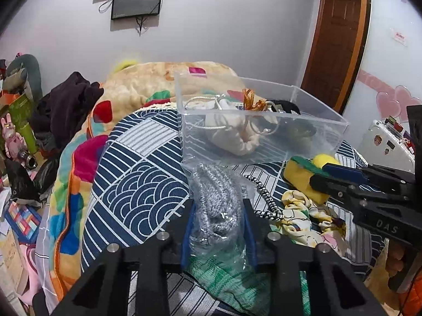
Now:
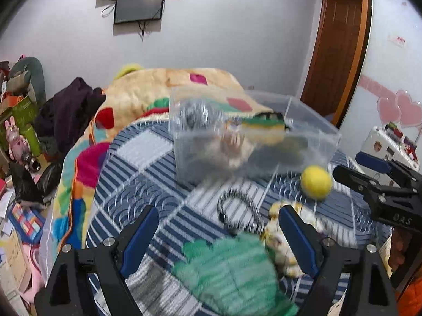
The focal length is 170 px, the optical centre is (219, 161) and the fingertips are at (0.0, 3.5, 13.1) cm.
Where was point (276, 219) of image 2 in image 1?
[291, 206]
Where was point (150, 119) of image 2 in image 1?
[151, 109]
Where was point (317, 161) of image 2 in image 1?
[324, 150]
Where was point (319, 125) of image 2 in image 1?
[325, 114]
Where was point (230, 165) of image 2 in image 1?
[241, 149]
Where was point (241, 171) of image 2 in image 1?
[251, 157]
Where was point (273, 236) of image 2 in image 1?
[291, 223]
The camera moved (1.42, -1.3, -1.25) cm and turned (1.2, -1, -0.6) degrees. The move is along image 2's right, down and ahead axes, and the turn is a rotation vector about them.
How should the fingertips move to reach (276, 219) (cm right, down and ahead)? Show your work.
Match in image 1: (291, 206)
Lens distortion: too large to triangulate
Depth by eye ≈ 16.1 cm
Right of the camera ≈ 6.0 cm
Down from the camera ≈ 6.0 cm
Offset = (right, down, depth) - fingertips = (6.0, 6.0, 16.1) - (0.0, 3.5, 13.1) = (6.0, 2.5, 3.0) cm
Between the fingers? no
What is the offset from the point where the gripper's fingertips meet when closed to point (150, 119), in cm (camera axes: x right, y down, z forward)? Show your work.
Match in image 1: (151, 109)
Lens distortion: small
Without the rotation = (151, 109) rotated by (-1.2, 1, 0.6) degrees = (155, 113)
Parallax in y = 113 - 119 = -6 px, too small to triangulate
Depth by eye ≈ 31.7 cm
Right of the camera ≈ -13.9 cm
Down from the camera ≈ -8.5 cm
Offset = (right, down, depth) - fingertips = (-13.9, -8.5, 31.7) - (0.0, 3.5, 13.1) = (-13.9, -12.0, 18.6) cm
Between the fingers? no
